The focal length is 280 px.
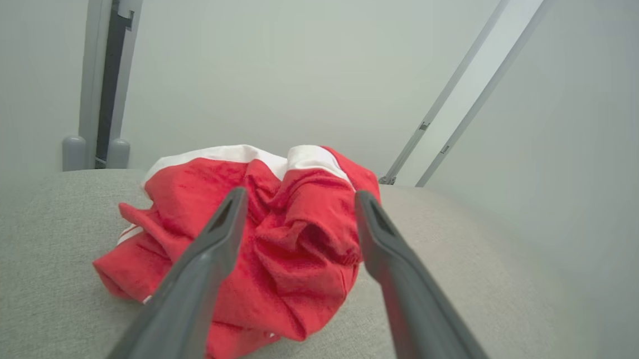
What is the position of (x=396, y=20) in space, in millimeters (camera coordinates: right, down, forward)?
(217, -451, 783)

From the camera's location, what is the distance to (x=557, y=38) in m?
0.762

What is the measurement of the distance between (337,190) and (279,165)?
5.9 centimetres

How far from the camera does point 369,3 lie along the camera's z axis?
0.699 metres

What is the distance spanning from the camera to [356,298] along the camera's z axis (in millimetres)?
282

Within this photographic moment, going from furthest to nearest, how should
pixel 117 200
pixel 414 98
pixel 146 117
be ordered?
1. pixel 414 98
2. pixel 146 117
3. pixel 117 200

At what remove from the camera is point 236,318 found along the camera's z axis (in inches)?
6.23

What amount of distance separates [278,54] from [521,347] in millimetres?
692

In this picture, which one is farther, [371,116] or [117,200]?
[371,116]

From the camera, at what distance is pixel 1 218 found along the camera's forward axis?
0.763 feet

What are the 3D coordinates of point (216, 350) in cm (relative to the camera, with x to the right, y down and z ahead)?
(-6.1, 10.1, 15.4)

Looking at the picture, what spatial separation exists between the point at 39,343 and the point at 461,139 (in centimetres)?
108.8

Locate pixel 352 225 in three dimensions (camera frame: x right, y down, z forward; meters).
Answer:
(0.019, 0.028, 0.165)

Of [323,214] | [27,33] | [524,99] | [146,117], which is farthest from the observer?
[524,99]

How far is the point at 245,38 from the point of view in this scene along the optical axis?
580mm

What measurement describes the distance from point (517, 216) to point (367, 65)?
633 millimetres

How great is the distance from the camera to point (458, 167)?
3.199 feet

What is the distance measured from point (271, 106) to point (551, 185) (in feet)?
2.619

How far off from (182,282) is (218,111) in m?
0.642

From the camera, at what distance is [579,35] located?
0.722 meters

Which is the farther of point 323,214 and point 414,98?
point 414,98

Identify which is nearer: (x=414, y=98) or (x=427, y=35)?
(x=427, y=35)

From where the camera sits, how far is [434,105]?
1087mm
